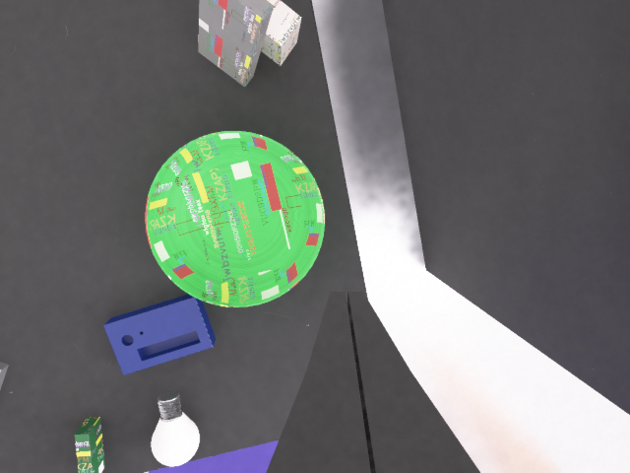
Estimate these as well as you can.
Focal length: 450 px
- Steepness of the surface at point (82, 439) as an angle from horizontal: 2 deg
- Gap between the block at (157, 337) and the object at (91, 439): 76 mm
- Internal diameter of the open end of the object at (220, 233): 182 mm
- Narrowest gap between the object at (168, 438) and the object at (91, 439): 68 mm
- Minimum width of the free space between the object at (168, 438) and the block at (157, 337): 37 mm
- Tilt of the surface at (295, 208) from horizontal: 36 deg
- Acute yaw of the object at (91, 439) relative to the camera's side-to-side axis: 89 deg
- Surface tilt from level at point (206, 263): 38 deg
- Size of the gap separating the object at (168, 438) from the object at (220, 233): 135 mm
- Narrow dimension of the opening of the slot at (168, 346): 16 mm
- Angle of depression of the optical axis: 79 deg
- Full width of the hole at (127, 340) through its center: 13 mm
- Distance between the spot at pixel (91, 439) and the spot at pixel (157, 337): 145 mm
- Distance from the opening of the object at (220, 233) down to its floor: 64 mm
